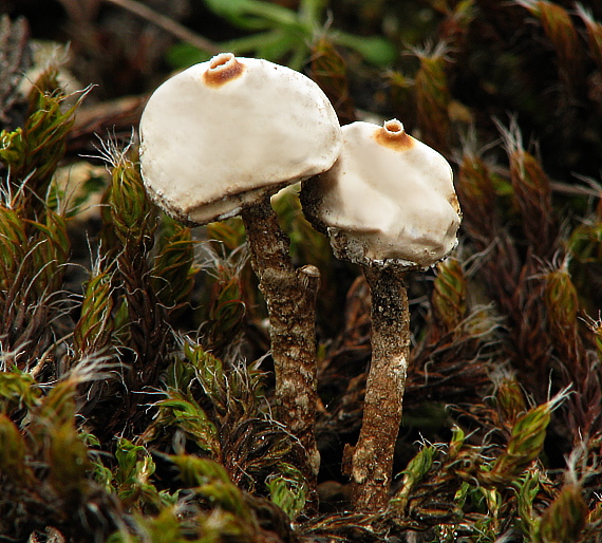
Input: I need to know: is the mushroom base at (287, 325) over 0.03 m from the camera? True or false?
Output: True
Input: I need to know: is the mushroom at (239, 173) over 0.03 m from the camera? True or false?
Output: True
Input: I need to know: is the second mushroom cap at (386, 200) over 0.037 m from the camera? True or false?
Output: True
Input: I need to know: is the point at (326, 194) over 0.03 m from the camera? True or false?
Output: True
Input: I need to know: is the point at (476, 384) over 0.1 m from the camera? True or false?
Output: False
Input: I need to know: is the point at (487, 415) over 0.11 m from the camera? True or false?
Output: False
